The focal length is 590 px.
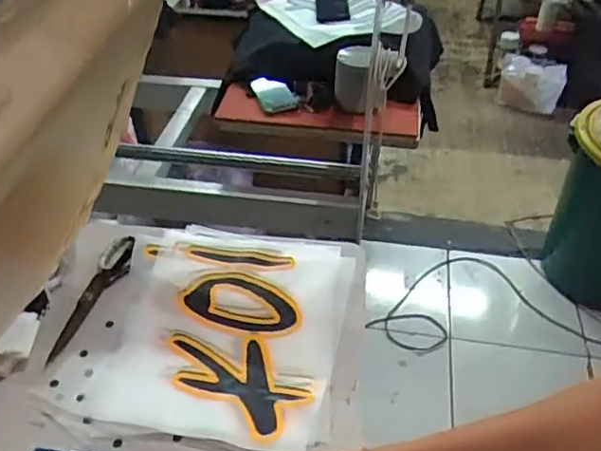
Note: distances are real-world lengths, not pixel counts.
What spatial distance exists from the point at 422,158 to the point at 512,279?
0.589m

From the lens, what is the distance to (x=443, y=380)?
1625mm

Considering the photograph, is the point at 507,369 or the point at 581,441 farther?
the point at 507,369

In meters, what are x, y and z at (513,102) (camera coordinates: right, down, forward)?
(0.947, -0.549, 2.632)

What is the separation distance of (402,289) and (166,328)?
3.783 ft

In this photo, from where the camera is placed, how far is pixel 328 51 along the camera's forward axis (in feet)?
4.139

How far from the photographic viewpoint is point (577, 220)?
1786 millimetres

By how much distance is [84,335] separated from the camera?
2.592 feet

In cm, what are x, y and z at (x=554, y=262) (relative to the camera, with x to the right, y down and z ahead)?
(80.1, 11.7, 187.7)

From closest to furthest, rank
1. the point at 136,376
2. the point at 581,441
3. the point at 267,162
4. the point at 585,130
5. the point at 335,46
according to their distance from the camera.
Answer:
the point at 581,441
the point at 136,376
the point at 267,162
the point at 335,46
the point at 585,130

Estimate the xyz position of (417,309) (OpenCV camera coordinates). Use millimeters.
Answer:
(348, 248, 1771)

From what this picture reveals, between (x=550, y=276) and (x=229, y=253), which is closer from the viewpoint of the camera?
(x=229, y=253)

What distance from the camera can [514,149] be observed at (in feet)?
8.305

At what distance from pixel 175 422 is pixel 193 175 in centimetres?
51.9

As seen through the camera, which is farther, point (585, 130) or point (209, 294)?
point (585, 130)

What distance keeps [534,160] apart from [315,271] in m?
1.957

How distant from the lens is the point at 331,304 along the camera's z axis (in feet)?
2.763

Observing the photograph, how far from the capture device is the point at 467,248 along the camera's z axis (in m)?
1.945

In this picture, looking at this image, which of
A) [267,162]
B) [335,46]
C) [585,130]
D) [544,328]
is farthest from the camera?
[544,328]

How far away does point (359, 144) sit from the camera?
1.136 meters

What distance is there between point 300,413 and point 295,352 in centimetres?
9.2

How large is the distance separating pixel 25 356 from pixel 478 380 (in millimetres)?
1250

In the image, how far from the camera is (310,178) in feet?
3.475
